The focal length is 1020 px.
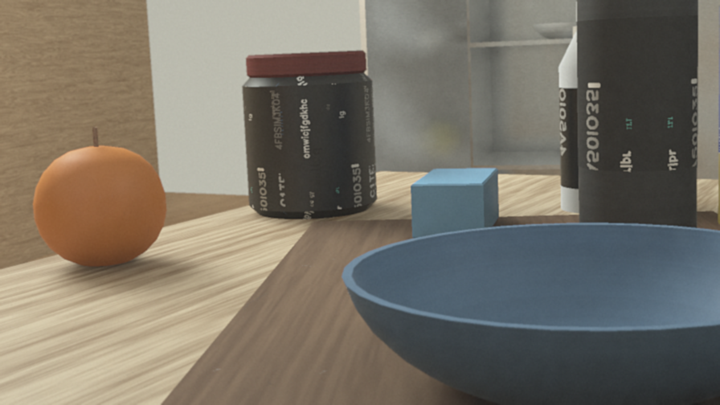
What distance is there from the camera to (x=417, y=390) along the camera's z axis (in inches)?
12.44

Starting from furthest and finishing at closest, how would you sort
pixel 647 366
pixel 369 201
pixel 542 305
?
pixel 369 201 → pixel 542 305 → pixel 647 366

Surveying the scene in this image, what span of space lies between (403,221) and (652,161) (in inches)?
6.84

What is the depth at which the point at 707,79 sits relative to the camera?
199.0cm

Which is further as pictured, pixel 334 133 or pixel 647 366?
pixel 334 133

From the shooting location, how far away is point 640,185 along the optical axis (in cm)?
50.4

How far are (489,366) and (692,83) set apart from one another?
298 mm

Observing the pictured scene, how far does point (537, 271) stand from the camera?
0.379 m

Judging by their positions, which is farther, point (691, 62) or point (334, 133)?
point (334, 133)

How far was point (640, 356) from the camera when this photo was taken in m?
0.244

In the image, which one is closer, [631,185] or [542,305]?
[542,305]

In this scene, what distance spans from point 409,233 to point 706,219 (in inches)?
6.76

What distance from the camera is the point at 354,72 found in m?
0.654

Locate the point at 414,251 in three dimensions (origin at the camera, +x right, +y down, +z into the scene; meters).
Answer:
(0.019, 0.018, 0.364)

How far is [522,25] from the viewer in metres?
2.444

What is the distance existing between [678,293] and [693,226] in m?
0.173

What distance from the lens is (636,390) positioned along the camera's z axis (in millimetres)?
255

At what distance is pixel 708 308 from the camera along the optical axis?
13.55 inches

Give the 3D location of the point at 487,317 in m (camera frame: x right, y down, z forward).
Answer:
(0.045, 0.041, 0.361)

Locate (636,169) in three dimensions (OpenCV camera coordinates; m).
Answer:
(0.137, -0.016, 0.503)

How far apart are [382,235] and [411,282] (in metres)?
0.227

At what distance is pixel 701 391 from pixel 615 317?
0.327 ft

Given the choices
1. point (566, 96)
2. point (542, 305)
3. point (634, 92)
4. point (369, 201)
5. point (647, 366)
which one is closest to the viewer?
point (647, 366)
